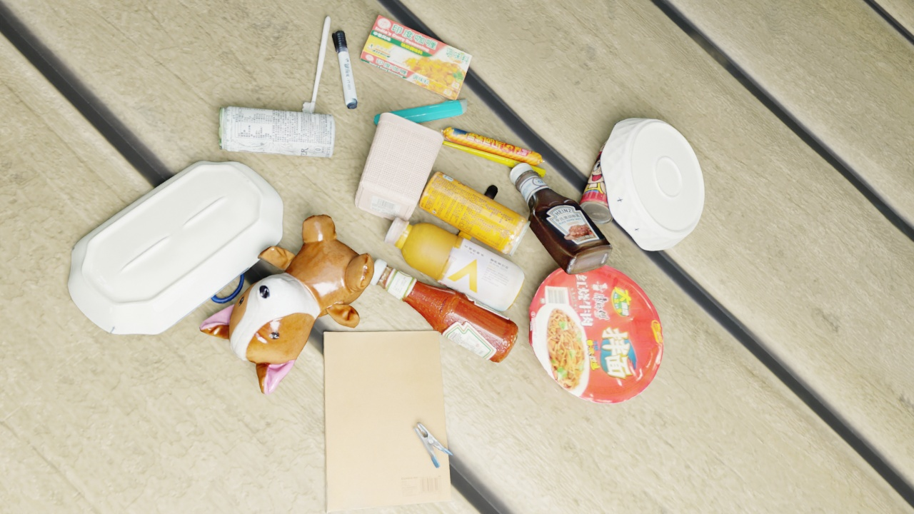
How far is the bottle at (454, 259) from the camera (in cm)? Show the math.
Opposite edges: (388, 229), (519, 293)
Real span across the line of sight ≈ 19.2 cm
Span in pixels = √((519 - 388)² + (293 - 229)²) = 146 px
Focal length ≈ 660 px
Depth = focal length · real span / span in pixels = 660 · 19.2 / 146 = 86.8 cm
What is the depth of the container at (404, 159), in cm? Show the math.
Opposite edges: (414, 122), (377, 216)
Real span across the line of sight ≈ 13.6 cm
Span in pixels = √((414 - 377)² + (216 - 122)²) = 101 px
Depth = focal length · real span / span in pixels = 660 · 13.6 / 101 = 88.9 cm
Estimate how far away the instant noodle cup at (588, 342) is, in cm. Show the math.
Opposite edges: (605, 264), (605, 403)
Real span across the line of sight ≈ 18.7 cm
Span in pixels = 403 - 264 = 139 px
Depth = focal length · real span / span in pixels = 660 · 18.7 / 139 = 88.8 cm
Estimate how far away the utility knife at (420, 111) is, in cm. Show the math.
Opposite edges: (374, 123), (466, 105)
Real span across the line of sight ≈ 13.9 cm
Span in pixels = √((466 - 374)² + (123 - 105)²) = 94 px
Depth = focal length · real span / span in pixels = 660 · 13.9 / 94 = 97.6 cm
